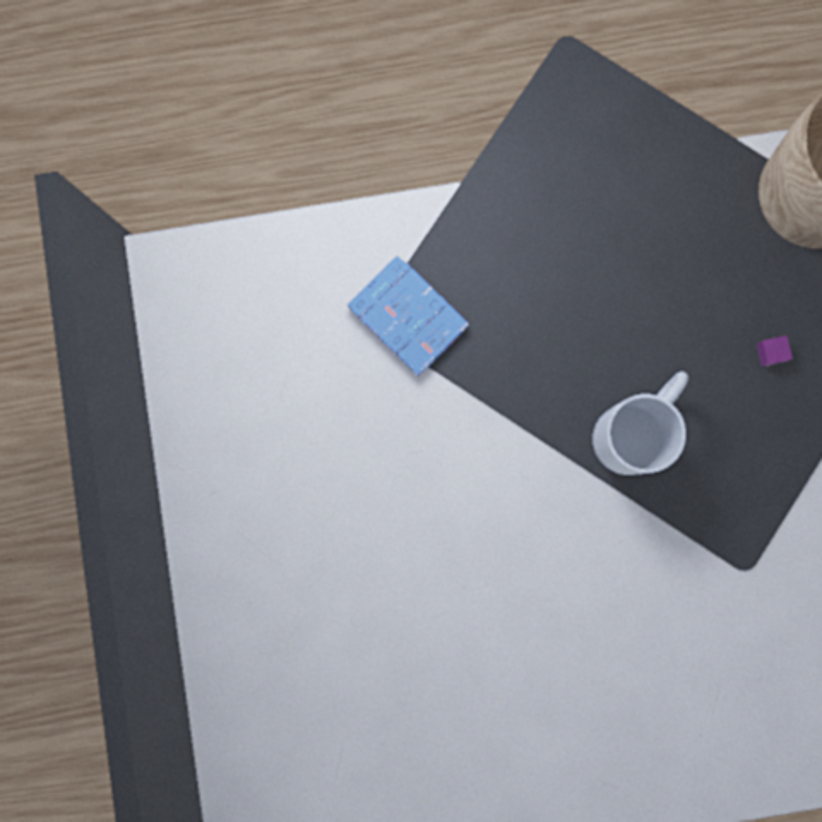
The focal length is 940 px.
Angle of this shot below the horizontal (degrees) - 84°
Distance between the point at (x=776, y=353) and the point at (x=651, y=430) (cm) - 14.6 cm
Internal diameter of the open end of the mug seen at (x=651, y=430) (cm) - 6.7 cm
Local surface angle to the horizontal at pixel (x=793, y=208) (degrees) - 88°
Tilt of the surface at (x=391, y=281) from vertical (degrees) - 90°
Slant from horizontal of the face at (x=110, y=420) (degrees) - 90°
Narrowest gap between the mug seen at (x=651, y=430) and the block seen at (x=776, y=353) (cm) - 9.5 cm
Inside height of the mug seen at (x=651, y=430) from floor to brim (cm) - 8.1 cm
